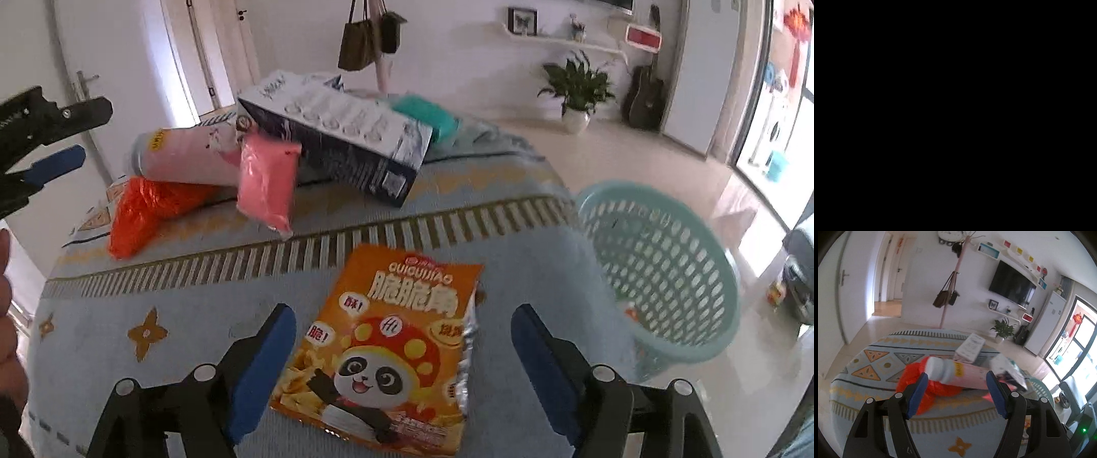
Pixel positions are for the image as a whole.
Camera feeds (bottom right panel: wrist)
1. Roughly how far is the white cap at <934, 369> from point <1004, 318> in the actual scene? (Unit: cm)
217.9
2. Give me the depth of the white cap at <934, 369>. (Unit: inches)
6.4
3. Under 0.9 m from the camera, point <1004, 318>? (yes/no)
no
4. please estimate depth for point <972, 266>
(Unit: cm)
129.4
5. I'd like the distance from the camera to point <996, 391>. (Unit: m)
0.083
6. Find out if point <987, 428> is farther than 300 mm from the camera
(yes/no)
no
